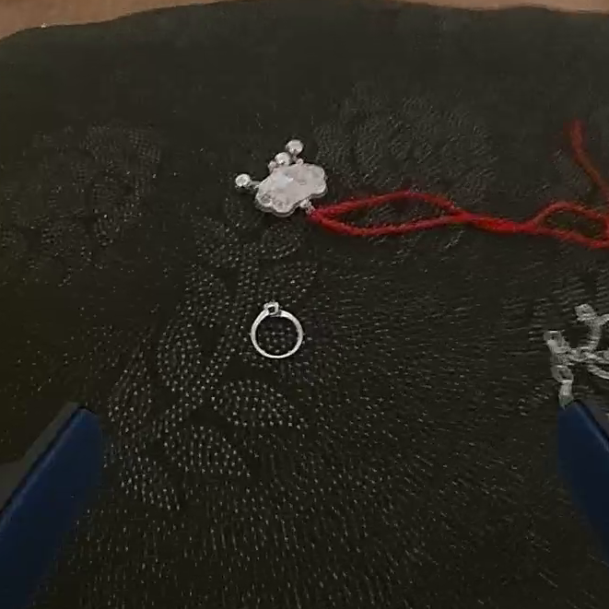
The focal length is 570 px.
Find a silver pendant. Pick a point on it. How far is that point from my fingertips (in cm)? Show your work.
Where the fingertips would meet: at (323, 391), depth ≈ 13.1 cm
Silver pendant: at (287, 187), depth ≈ 24.7 cm
Forward = object depth − fingertip depth = 24.7 − 13.1 = 11.6 cm
Right of the fingertips ≈ -1.6 cm
Down from the fingertips ≈ -6.0 cm
Total distance = √(forward² + right² + down²) = √(11.6² + (-1.6)² + (-6.0)²) = 13.2 cm
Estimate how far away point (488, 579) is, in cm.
16.2
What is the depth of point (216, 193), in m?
0.248
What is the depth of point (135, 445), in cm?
18.2
